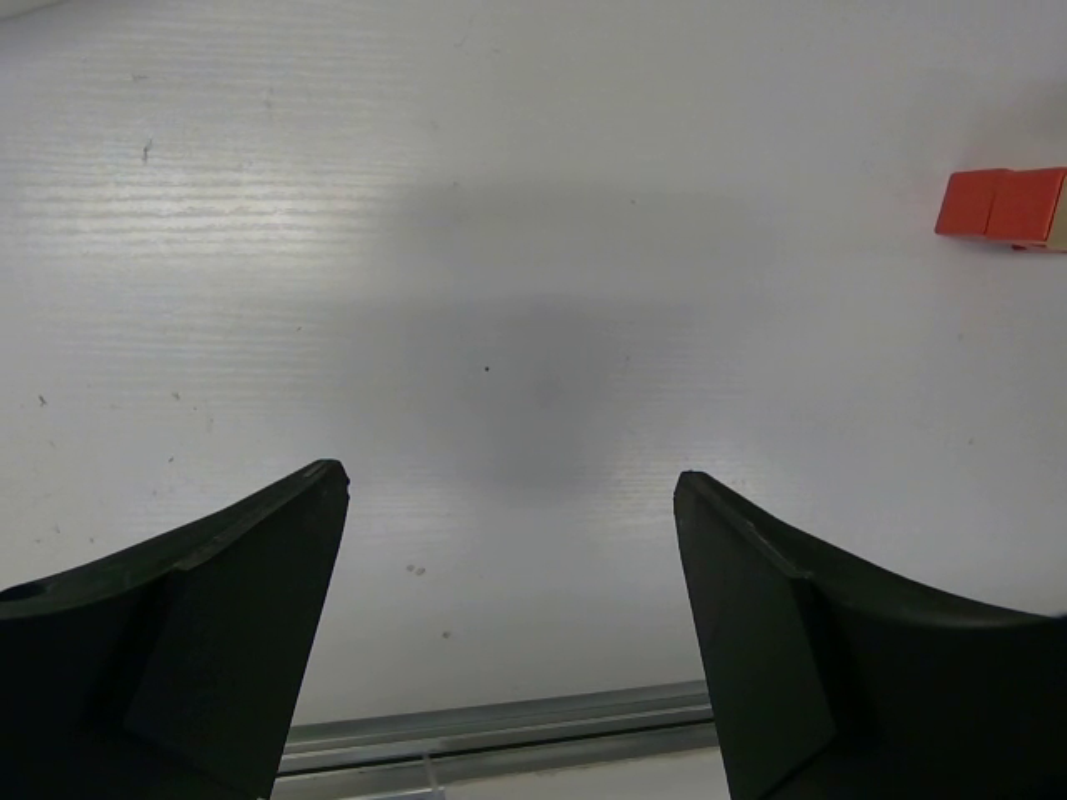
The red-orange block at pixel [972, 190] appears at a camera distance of 12.1 inches.
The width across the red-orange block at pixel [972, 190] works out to 0.9 inches.
